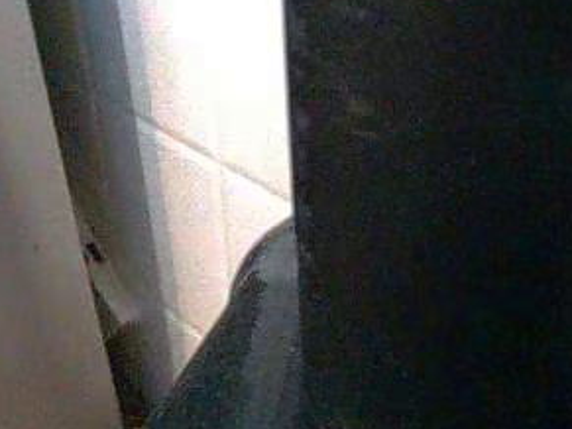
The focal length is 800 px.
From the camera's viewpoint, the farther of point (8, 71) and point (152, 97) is point (152, 97).
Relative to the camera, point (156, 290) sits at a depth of 32.1 inches.
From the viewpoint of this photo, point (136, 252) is 31.6 inches away.
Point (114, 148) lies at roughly 29.2 inches from the camera.
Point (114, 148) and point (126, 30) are 5.2 inches apart.
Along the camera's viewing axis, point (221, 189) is 25.3 inches out.
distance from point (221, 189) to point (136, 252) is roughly 7.6 inches
